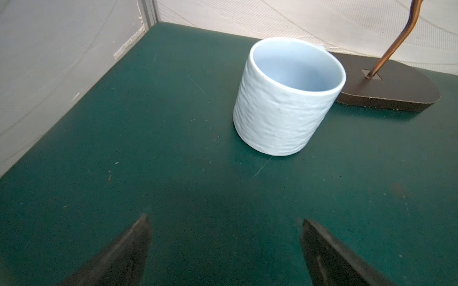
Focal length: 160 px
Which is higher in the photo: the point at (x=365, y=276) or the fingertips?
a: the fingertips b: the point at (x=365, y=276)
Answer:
a
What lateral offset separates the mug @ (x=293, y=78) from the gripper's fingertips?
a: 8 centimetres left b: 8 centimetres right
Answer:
b
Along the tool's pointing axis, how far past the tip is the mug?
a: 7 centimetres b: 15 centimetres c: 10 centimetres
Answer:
b
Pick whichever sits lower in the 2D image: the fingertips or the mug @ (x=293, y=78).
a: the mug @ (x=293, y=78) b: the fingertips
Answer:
b
